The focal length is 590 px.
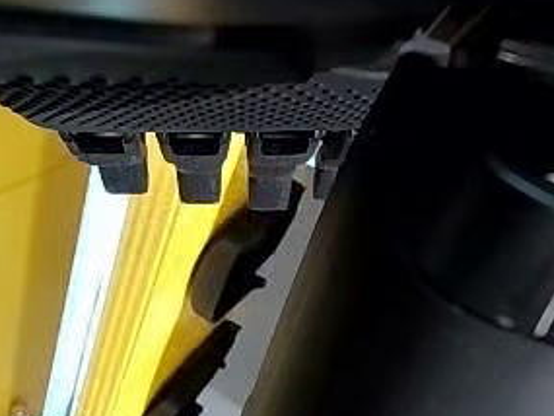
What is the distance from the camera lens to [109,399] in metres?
0.672

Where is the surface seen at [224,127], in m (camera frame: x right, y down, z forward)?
(-0.009, -0.014, 0.103)

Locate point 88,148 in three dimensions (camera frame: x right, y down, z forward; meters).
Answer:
(-0.039, -0.012, 0.120)

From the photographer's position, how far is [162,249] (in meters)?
0.559

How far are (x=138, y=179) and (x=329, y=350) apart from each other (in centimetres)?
10.0

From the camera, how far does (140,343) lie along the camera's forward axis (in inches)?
25.35

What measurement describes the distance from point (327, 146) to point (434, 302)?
0.085m

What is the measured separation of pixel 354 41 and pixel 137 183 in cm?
10.3

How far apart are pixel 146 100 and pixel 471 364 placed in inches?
2.33

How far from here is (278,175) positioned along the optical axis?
152 mm

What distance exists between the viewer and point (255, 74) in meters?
0.066

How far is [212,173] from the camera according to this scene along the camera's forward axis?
15.1 centimetres

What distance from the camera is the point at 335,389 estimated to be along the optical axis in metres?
0.063

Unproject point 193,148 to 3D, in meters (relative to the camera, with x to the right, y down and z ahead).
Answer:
(-0.019, -0.013, 0.131)

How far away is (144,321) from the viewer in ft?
2.032

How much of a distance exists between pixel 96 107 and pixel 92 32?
0.034 m

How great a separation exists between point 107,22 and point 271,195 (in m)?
0.109

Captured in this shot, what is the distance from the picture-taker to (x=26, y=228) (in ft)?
3.205
